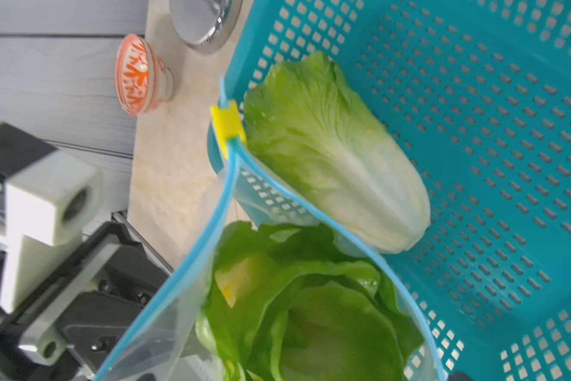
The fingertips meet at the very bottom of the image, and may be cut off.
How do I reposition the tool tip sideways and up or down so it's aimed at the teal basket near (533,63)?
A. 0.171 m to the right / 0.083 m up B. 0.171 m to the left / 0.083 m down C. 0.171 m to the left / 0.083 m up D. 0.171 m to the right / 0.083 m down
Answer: A.
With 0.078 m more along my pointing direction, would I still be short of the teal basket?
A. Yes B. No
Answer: A.
